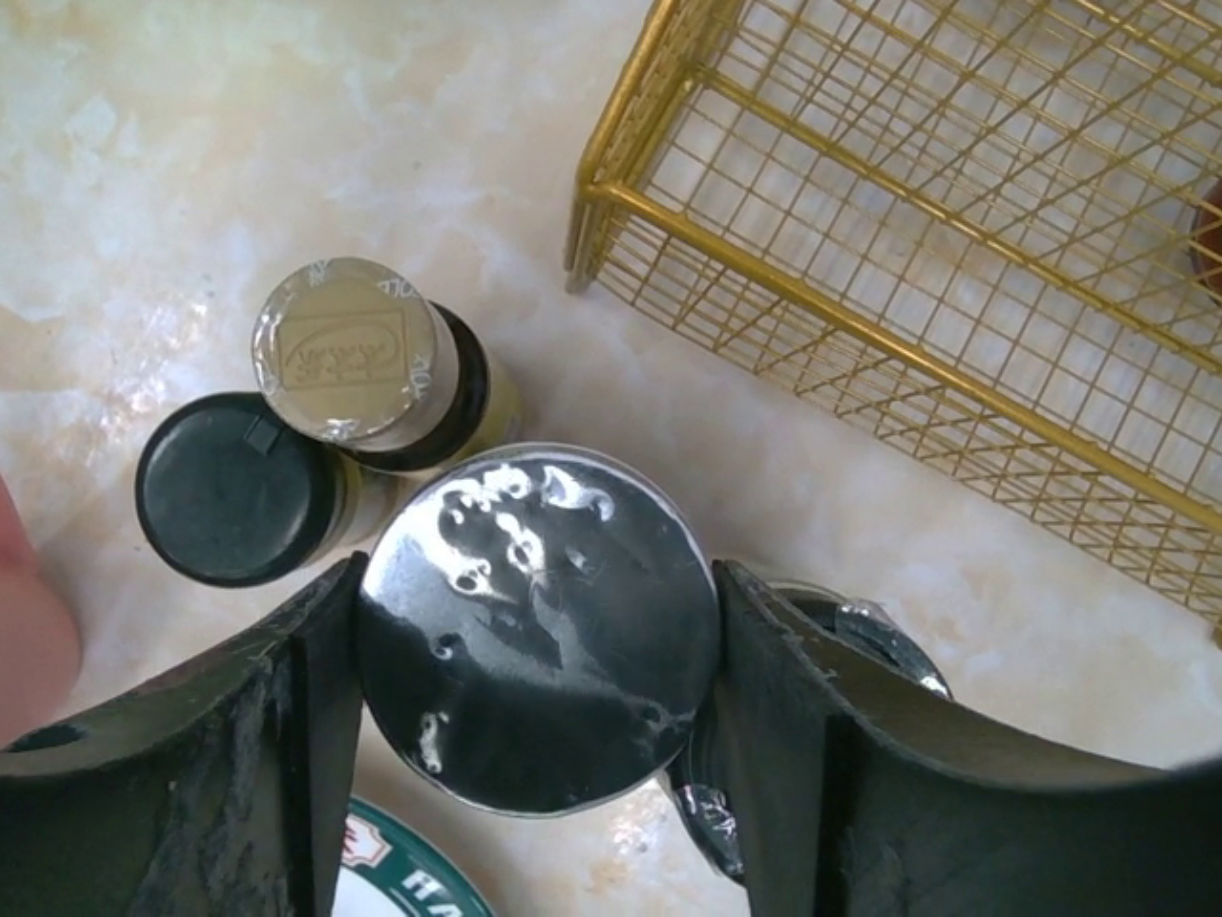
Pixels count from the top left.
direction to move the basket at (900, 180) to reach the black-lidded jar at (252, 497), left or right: left
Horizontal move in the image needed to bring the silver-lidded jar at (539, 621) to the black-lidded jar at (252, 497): left.
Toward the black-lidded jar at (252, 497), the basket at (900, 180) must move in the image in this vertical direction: down.
